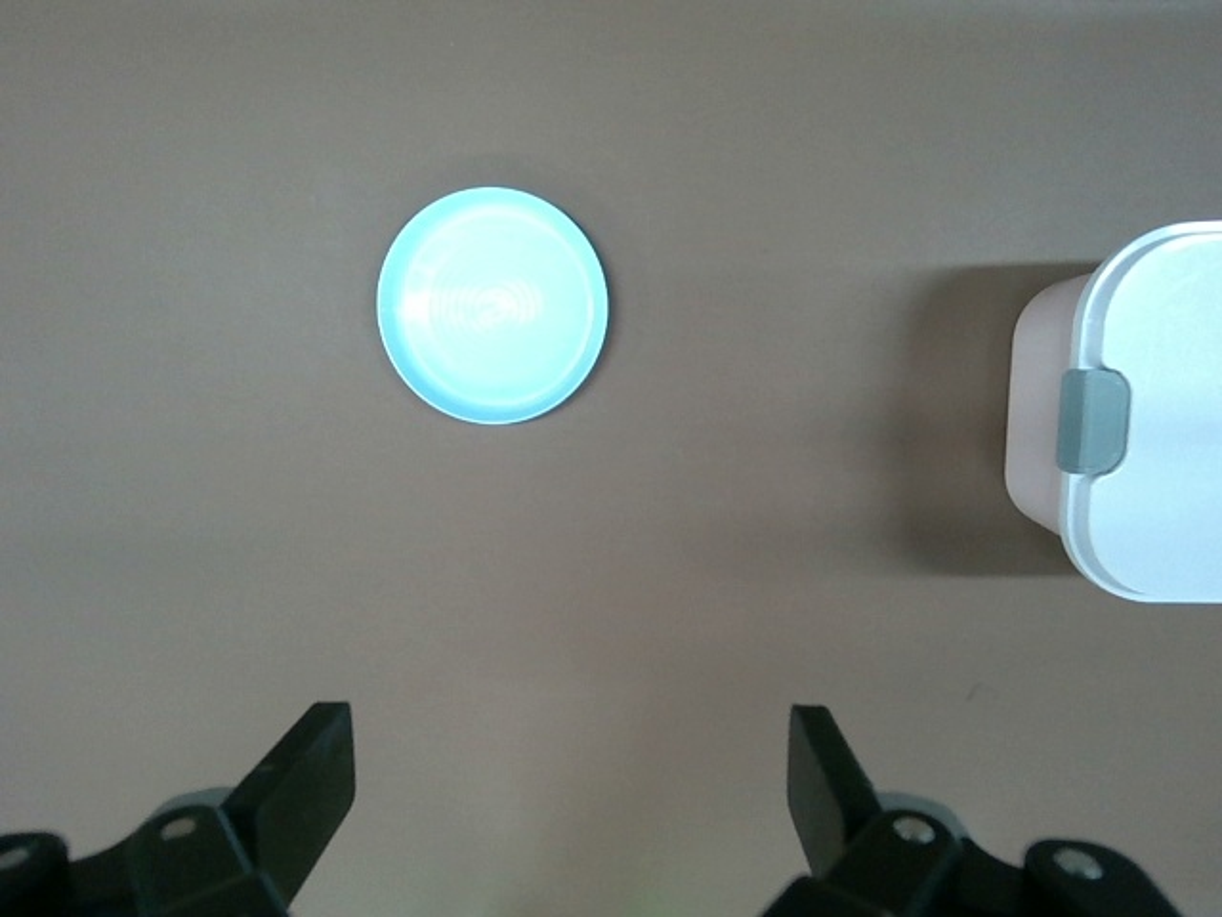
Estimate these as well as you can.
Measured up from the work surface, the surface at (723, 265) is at 0.000 m.
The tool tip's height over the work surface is 0.465 m.
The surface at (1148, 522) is 0.156 m above the work surface.
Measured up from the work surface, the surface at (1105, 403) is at 0.157 m.
